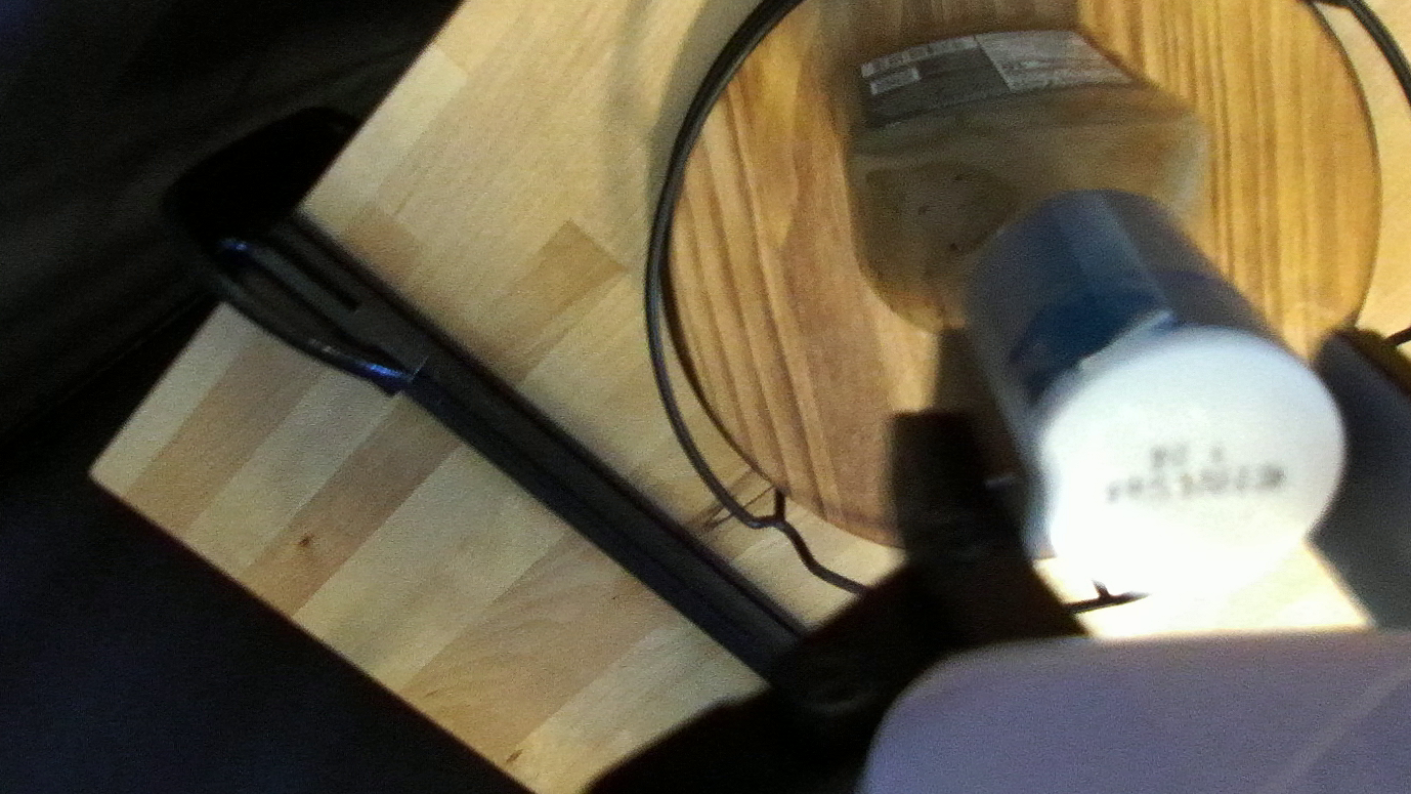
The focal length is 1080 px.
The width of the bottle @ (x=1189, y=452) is 6.0 cm.
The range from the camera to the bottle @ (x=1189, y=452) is 13.7 cm.
